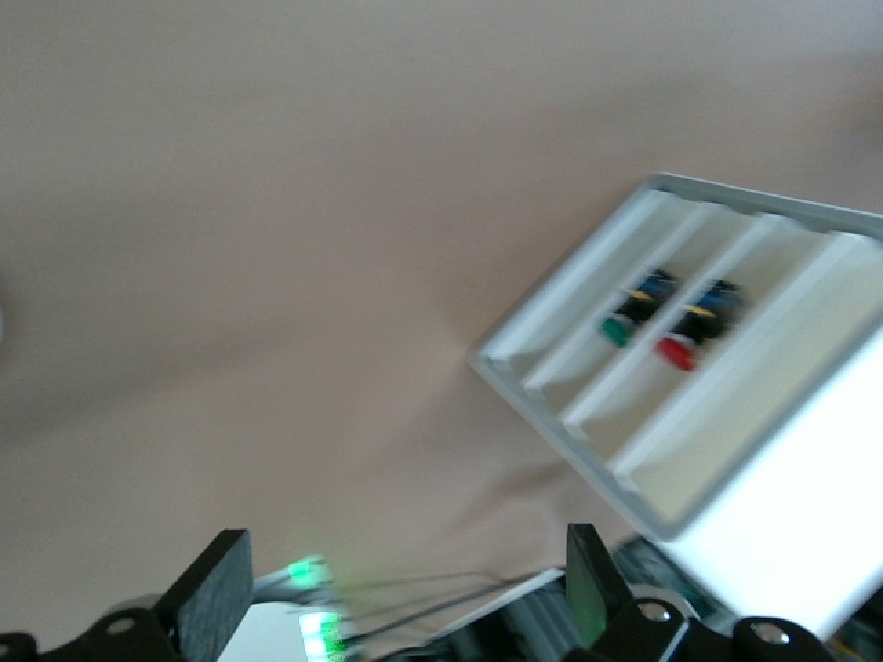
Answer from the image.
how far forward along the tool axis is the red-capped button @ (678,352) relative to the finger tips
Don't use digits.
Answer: Twenty-eight centimetres
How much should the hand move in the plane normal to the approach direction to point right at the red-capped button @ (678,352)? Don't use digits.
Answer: Twenty centimetres right and two centimetres up
